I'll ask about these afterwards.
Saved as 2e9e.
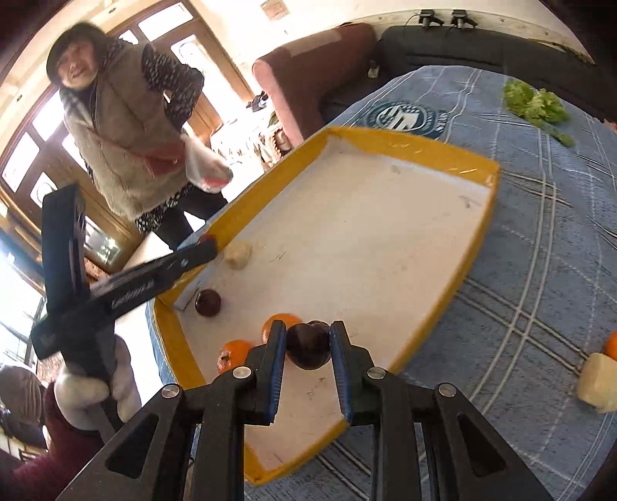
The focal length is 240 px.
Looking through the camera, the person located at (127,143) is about 49.3 centimetres away.
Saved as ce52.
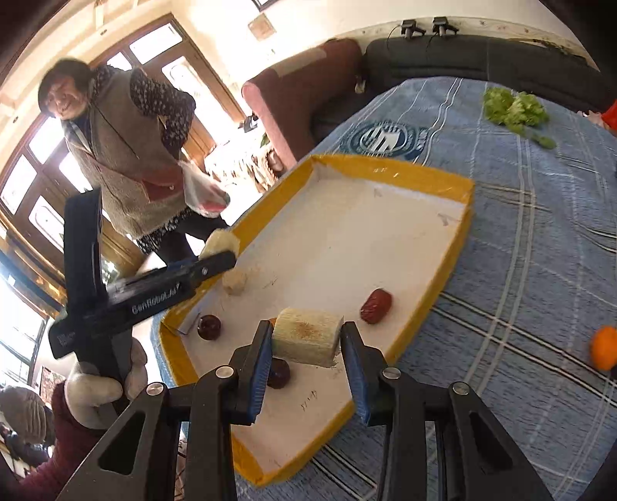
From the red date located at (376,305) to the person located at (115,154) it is 81.4 centimetres.
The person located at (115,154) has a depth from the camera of 49.6 centimetres.
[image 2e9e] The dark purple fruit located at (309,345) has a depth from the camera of 11.3 centimetres.
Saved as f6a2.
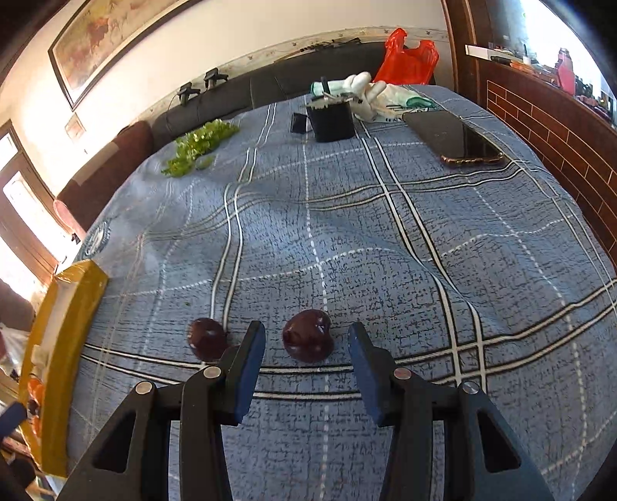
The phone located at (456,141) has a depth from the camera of 19.2 centimetres.
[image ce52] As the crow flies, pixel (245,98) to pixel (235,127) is 197.8 centimetres.
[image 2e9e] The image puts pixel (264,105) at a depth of 188.3 centimetres.
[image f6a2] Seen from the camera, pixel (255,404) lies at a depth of 11.8 centimetres.
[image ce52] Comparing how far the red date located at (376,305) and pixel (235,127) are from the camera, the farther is pixel (235,127).
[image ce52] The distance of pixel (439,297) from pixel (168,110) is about 86.6 centimetres.
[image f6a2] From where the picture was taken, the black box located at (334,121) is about 25.5 centimetres away.
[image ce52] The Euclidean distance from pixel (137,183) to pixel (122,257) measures 258.1 centimetres.
